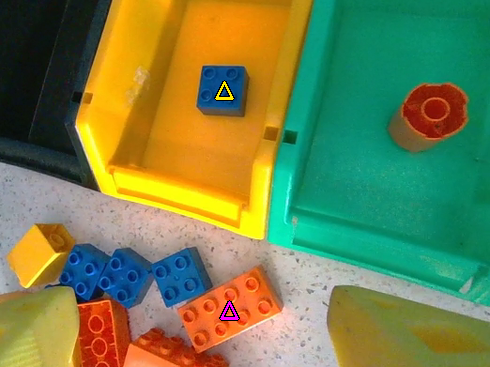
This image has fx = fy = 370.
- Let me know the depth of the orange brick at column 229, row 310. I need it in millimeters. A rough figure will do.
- 240 millimeters.
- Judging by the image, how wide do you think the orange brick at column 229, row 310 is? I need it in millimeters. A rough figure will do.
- 31 millimeters.
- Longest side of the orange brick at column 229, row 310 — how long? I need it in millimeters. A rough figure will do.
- 66 millimeters.
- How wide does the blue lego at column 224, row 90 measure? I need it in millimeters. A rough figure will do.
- 33 millimeters.
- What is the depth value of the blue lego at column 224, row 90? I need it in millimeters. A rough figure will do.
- 258 millimeters.
